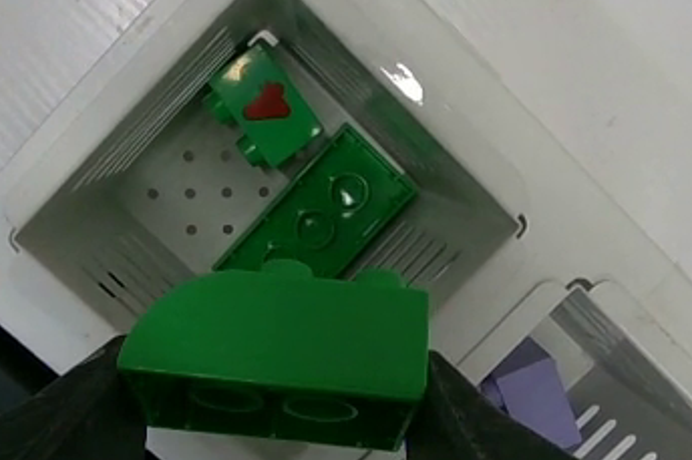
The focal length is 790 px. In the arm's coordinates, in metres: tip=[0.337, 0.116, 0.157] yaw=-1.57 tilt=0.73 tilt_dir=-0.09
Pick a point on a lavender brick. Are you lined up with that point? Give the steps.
Lavender brick: pixel (534, 386)
Spot straight below the gripper: (275, 360)
Offset right in the image ≈ 0.084 m
Offset up in the image ≈ -0.033 m
Image right, in the arm's axes = (cos(yaw), sin(yaw)) = (cos(-1.57), sin(-1.57)) = (0.001, -1.000)
Image up, in the arm's axes = (-sin(yaw), cos(yaw)) = (1.000, 0.001)
Move = offset right × image right + offset up × image up = 0.084 × (0.001, -1.000) + (-0.033) × (1.000, 0.001) = (-0.033, -0.084) m
Goal = tip + move = (0.337, 0.116) + (-0.033, -0.084) = (0.304, 0.032) m
Length of the move = √((-0.033)² + (-0.084)²) = 0.090 m
Lined up (within 0.02 m)? 0.090 ≥ 0.02, so no
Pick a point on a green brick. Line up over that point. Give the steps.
Green brick: pixel (288, 336)
Spot straight below the gripper: (275, 360)
Offset right in the image ≈ 0.001 m
Offset up in the image ≈ 0.010 m
Image right, in the arm's axes = (cos(yaw), sin(yaw)) = (cos(-1.57), sin(-1.57)) = (0.001, -1.000)
Image up, in the arm's axes = (-sin(yaw), cos(yaw)) = (1.000, 0.001)
Move = offset right × image right + offset up × image up = 0.001 × (0.001, -1.000) + 0.010 × (1.000, 0.001) = (0.010, -0.001) m
Goal = tip + move = (0.337, 0.116) + (0.010, -0.001) = (0.347, 0.115) m
Length of the move = √(0.010² + (-0.001)²) = 0.010 m
Lined up to begin with (within 0.02 m)? 0.010 < 0.02, so yes
